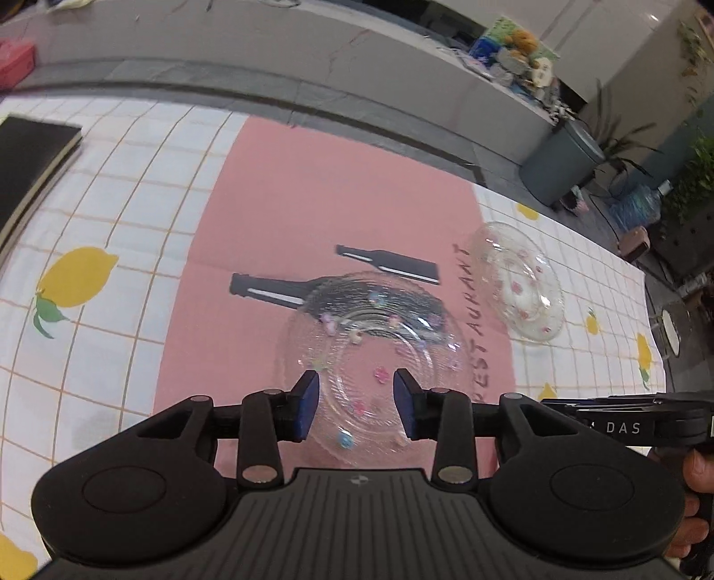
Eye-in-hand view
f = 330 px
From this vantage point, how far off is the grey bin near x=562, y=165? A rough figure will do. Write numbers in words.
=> forty-seven inches
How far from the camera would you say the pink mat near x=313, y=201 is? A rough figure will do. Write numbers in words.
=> twelve inches
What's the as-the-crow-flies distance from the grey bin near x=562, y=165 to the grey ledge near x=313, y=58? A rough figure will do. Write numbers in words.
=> forty-five inches
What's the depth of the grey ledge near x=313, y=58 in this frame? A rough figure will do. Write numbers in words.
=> forty inches
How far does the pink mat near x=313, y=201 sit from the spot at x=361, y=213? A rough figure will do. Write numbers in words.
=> two inches
